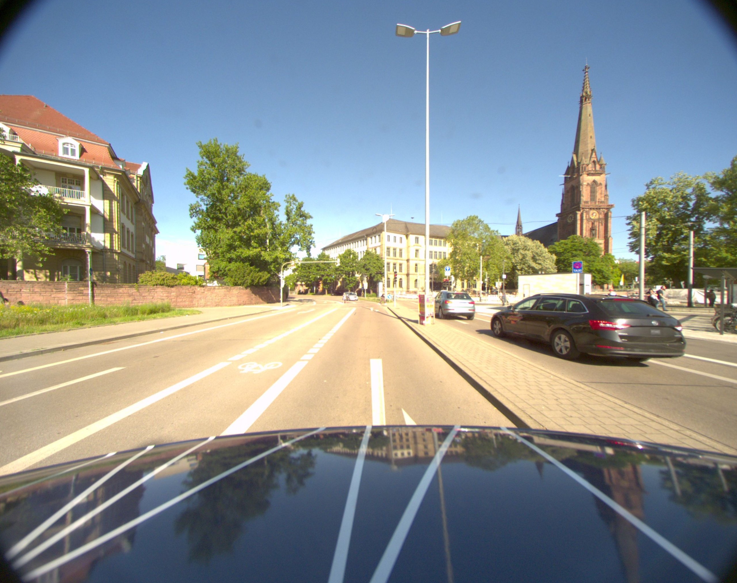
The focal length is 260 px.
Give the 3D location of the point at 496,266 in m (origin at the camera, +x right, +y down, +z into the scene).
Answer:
(30.24, -5.87, 61.38)

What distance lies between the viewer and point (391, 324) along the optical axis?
13.3 metres

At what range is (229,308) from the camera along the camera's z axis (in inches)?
1013

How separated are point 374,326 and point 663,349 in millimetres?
9359

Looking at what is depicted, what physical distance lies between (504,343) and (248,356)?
25.2ft

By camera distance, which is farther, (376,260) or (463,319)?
(376,260)

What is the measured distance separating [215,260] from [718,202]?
8463 cm

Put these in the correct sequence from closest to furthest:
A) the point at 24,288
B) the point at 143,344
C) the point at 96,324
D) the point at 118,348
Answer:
the point at 118,348
the point at 143,344
the point at 96,324
the point at 24,288

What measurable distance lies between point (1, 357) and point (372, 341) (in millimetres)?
10273

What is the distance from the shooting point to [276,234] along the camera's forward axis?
122ft

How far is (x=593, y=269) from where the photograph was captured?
7528cm

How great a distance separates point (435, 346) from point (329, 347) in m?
3.19

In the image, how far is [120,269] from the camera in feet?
100

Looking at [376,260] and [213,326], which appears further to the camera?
[376,260]

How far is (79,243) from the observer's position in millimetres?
28603

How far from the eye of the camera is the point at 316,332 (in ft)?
37.0

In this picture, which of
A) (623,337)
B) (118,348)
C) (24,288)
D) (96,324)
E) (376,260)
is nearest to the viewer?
(623,337)

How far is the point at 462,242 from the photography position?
64.2 m

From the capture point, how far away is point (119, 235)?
30605 mm

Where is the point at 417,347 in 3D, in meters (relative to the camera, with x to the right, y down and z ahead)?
(1.47, 1.66, 7.78)

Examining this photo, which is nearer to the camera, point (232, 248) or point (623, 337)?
point (623, 337)

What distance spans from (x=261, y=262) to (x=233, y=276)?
146 inches

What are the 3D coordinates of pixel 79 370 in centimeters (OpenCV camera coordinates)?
(-687, 188, 623)
